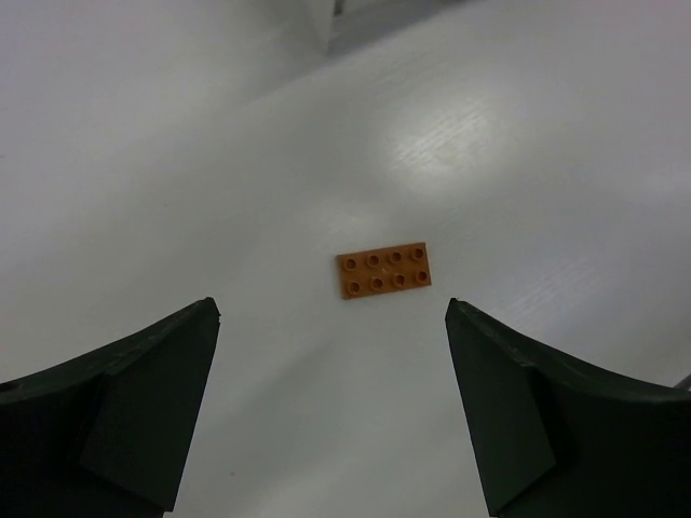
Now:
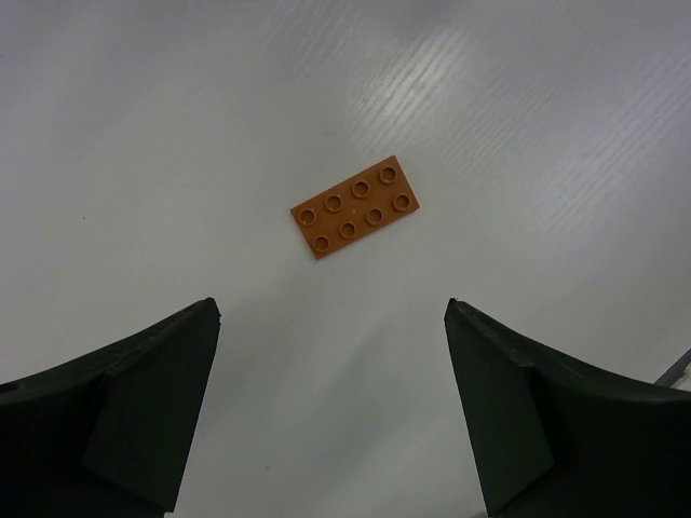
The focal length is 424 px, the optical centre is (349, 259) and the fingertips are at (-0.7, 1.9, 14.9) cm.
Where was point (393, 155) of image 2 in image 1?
[424, 242]
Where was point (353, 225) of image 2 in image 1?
[382, 281]
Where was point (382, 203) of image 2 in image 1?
[407, 272]
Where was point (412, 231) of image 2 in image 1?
[424, 300]
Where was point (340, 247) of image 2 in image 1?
[367, 295]
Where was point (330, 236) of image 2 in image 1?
[362, 284]
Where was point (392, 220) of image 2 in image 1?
[410, 287]
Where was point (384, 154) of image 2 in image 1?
[417, 239]
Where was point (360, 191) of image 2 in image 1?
[394, 258]
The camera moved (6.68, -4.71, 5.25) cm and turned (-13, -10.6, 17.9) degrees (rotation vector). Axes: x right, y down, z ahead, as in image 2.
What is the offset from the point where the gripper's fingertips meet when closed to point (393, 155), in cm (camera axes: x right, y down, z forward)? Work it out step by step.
Match in image 1: (424, 242)
Lens distortion: small
Without the rotation = (424, 242) rotated by (13, 10.6, -17.9) degrees = (487, 103)
Disparity in x = 487 - 393 = 94 px
Pixels from centre = 487 - 349 = 138 px
Depth = (focal length * move right - pixels from centre * move ahead) / disparity = (424 * 6.68 - 138 * 5.25) / 94 = (2832.32 - 724.5) / 94 = 2107.82 / 94 = 22.4 cm
Right of the camera = (x - centre x) * depth / focal length = (393 - 349) * 22.4 / 424 = 2.3 cm
Down from the camera = (y - centre y) * depth / focal length = (155 - 259) * 22.4 / 424 = -5.5 cm
From the fingertips = (right, down, depth) - fingertips = (2.3, -5.5, 22.4) - (-0.7, 1.9, 14.9) = (3.0, -7.4, 7.5) cm
Would closing now pinch that exact spot? no
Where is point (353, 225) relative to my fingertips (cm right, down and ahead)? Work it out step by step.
Match in image 1: (382, 281)
Lens distortion: small
Without the rotation = (382, 281) rotated by (13, 10.6, -17.9) degrees = (453, 160)
Disparity in x = 453 - 353 = 100 px
Pixels from centre = 453 - 349 = 104 px
Depth = (focal length * move right - pixels from centre * move ahead) / disparity = (424 * 6.68 - 104 * 5.25) / 100 = (2832.32 - 546) / 100 = 2286.32 / 100 = 22.9 cm
Right of the camera = (x - centre x) * depth / focal length = (353 - 349) * 22.9 / 424 = 0.2 cm
Down from the camera = (y - centre y) * depth / focal length = (225 - 259) * 22.9 / 424 = -1.8 cm
From the fingertips = (right, down, depth) - fingertips = (0.2, -1.8, 22.9) - (-0.7, 1.9, 14.9) = (0.9, -3.7, 8.0) cm
Would closing now pinch that exact spot? no
